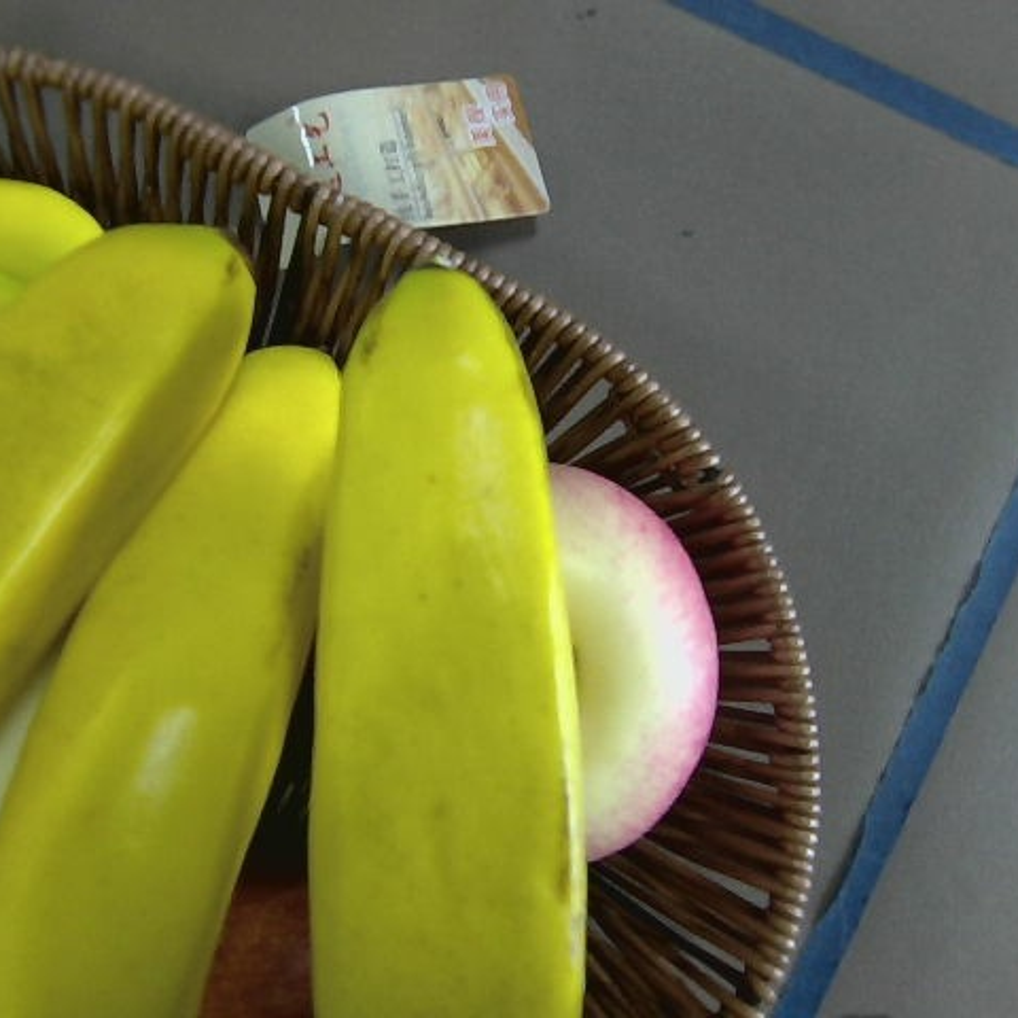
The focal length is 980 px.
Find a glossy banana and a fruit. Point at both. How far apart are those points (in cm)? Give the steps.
Glossy banana: at (446, 849), depth ~ 12.5 cm
Fruit: at (643, 637), depth ~ 17.1 cm
Difference across the image ~ 4.1 cm
Depth difference = 17.1 - 12.5 = 4.6 cm
Distance = sqrt(difference across the image**2 + depth difference**2) = sqrt(4.1**2 + 4.6**2) = 6.2 cm
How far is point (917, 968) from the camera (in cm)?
24.6
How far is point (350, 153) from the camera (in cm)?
24.6
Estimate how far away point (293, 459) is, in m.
0.172
